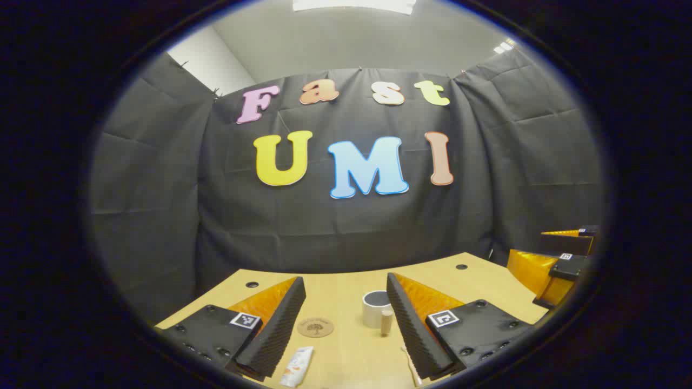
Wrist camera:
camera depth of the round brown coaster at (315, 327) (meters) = 0.36
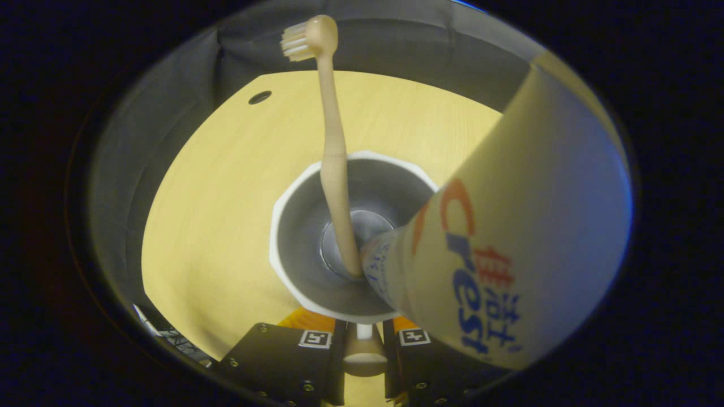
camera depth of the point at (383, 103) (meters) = 0.24
